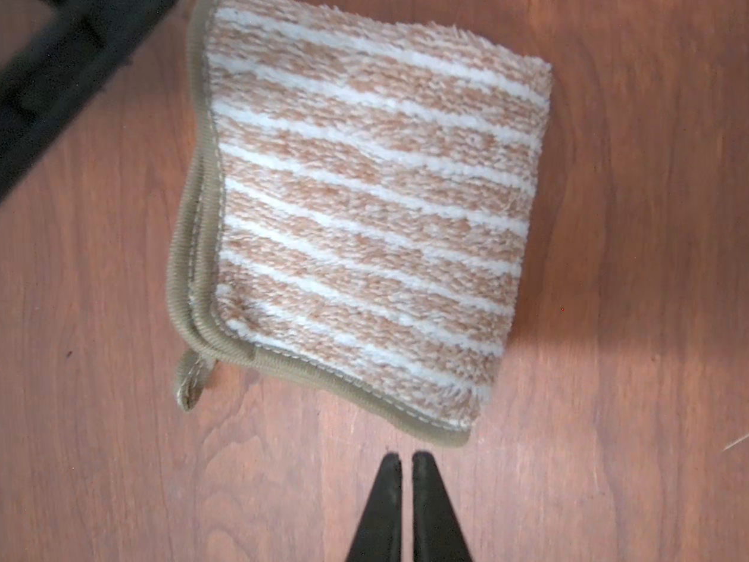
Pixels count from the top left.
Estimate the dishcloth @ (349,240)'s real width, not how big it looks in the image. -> 14.3 cm
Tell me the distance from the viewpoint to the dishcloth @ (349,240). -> 15.5 cm
